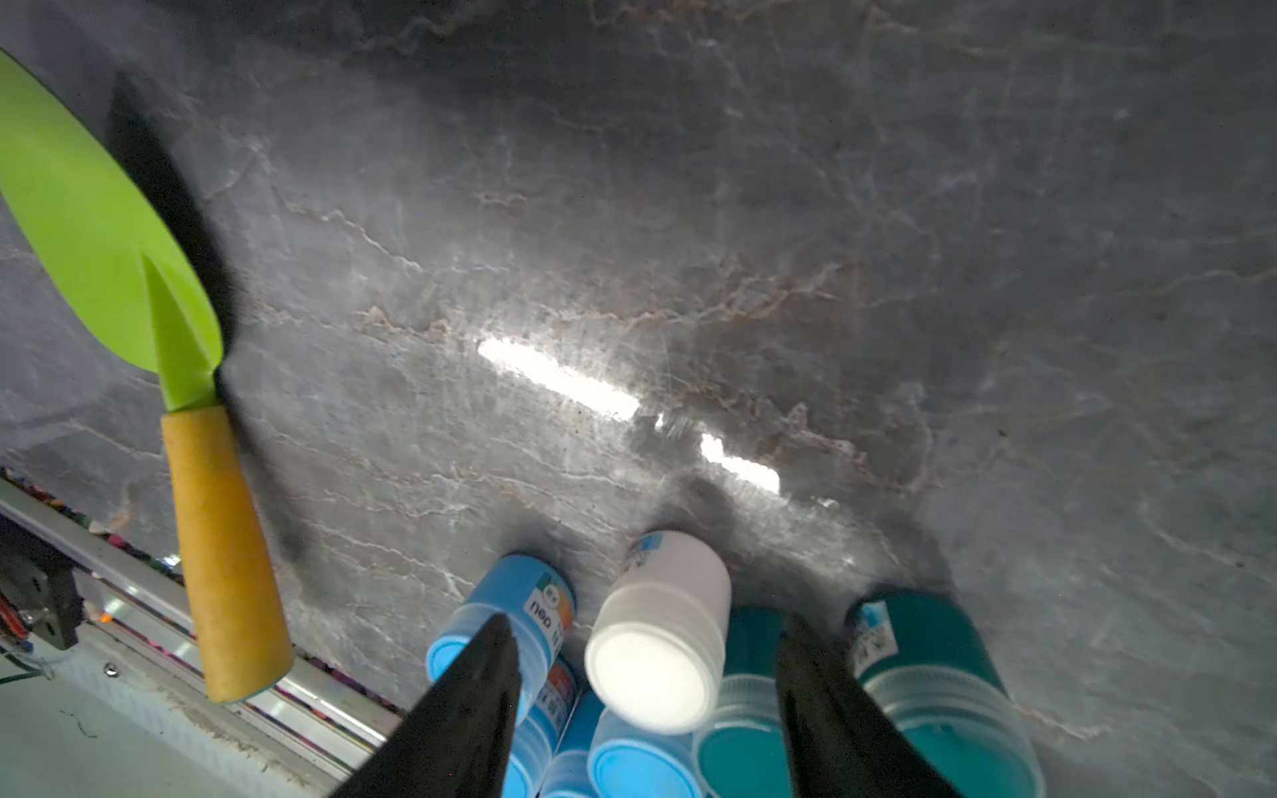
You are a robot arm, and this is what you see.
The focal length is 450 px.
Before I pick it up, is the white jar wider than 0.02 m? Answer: Yes
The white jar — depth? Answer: The depth is 0.104 m.
